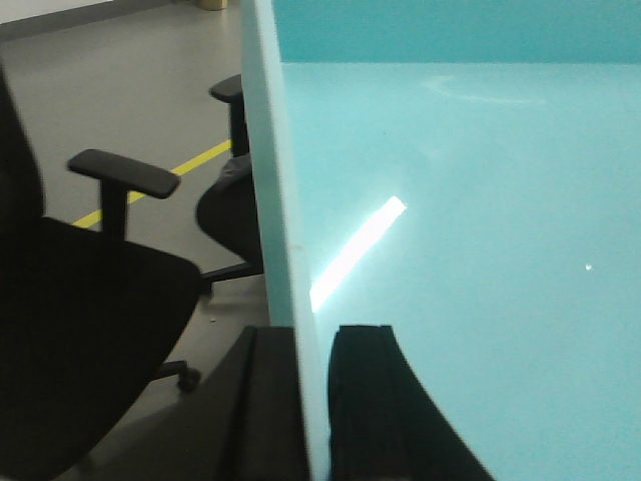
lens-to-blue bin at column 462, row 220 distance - 8.8 in
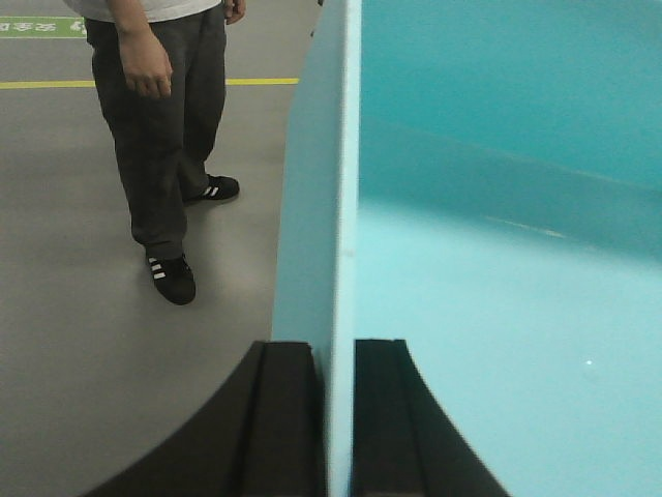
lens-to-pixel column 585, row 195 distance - 10.5 in
